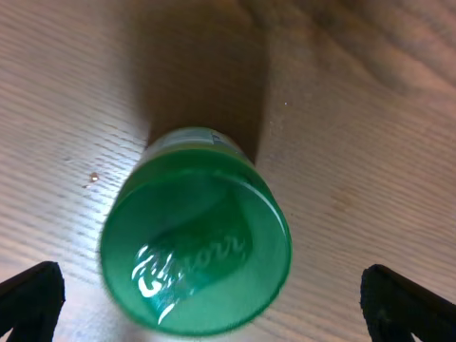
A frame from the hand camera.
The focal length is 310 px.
### fingers -> the green-lidded jar: lateral, vertical, depth? Answer in centimeters.
0.4 centimetres to the left / 0.4 centimetres up / 1.1 centimetres forward

